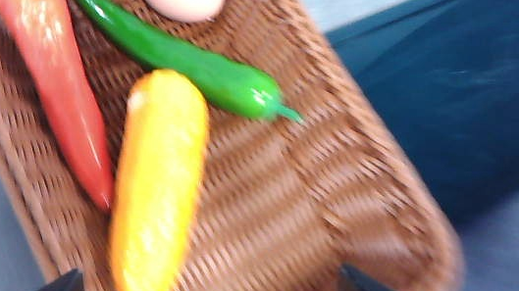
To line up with the green vegetable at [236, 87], the gripper should sidestep right.
The wicker basket at [299, 200] is the target; the vertical direction the green vegetable needs to travel in the image is down.
The wicker basket at [299, 200] is, relative to the gripper in this image, on the right.
